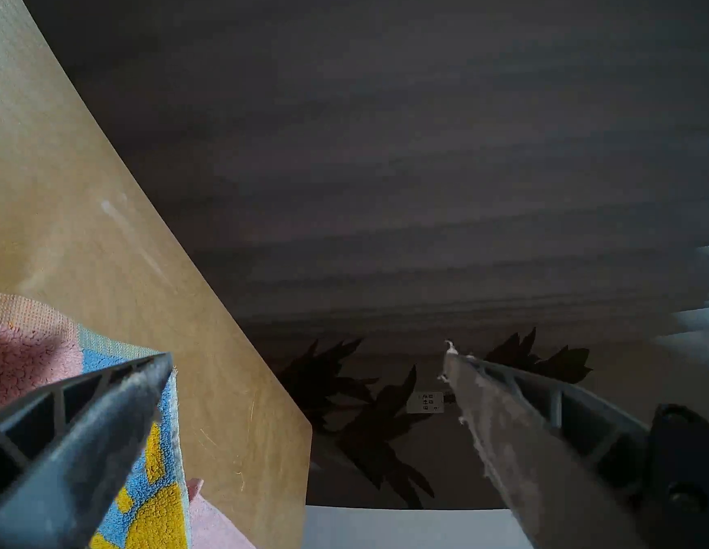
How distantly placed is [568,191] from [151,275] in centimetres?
99.7

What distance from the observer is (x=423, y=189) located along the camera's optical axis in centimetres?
98.0

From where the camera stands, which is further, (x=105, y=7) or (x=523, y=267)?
(x=523, y=267)

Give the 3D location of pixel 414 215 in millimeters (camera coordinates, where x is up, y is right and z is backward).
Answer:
(156, 161, -1048)

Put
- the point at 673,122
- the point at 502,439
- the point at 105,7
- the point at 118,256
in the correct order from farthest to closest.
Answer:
the point at 673,122 > the point at 105,7 > the point at 118,256 > the point at 502,439

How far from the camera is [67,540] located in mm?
54

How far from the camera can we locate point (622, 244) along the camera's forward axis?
1.142 m

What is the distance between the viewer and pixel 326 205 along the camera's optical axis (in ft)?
3.348

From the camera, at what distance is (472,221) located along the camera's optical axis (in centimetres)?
106.4

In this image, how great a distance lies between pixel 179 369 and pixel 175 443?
12.4cm

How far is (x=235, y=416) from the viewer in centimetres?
49.2

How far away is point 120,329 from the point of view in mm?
294

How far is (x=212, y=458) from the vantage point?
423 millimetres

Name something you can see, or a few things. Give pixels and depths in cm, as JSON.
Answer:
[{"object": "sunflower towel", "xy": [140, 524], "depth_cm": 22.1}]

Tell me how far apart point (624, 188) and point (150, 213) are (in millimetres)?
1110

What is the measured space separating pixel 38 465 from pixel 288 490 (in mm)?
723

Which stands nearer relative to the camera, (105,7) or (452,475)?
(105,7)

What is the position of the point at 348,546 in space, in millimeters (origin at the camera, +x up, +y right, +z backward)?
(-636, -7, -888)
